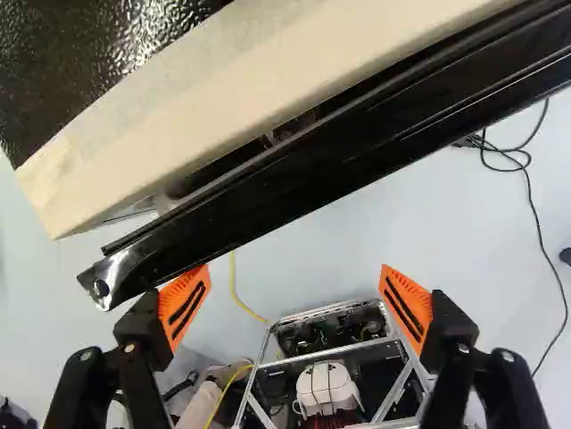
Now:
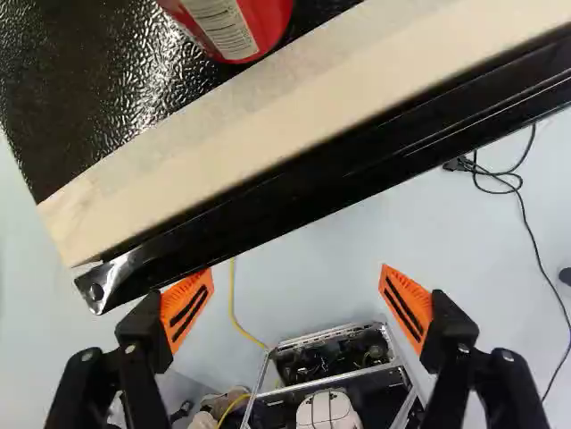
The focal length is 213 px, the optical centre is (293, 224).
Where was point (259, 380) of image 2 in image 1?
[261, 353]
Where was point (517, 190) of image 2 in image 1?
[525, 168]
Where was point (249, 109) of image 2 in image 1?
[242, 47]
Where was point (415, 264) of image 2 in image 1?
[416, 242]
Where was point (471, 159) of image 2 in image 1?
[480, 135]
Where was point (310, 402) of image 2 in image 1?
[310, 373]
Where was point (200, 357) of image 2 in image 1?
[204, 332]
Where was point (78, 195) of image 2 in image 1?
[56, 157]
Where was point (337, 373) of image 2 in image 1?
[336, 345]
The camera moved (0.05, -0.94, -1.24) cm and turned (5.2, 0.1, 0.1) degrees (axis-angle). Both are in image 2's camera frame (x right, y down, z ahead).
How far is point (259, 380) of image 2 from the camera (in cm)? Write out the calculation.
Same point in image 1: (261, 353)
Lens distortion: small
With the camera's turn undone = (261, 353) rotated by (-5.2, -0.1, -0.1) degrees = (259, 381)
Parallax in y = 381 − 380 = 1 px, too small to triangulate
Depth by eye ≈ 79.3 cm
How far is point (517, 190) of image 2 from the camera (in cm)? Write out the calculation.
Same point in image 1: (525, 168)
Lens distortion: too large to triangulate
Depth by eye ≈ 82.2 cm
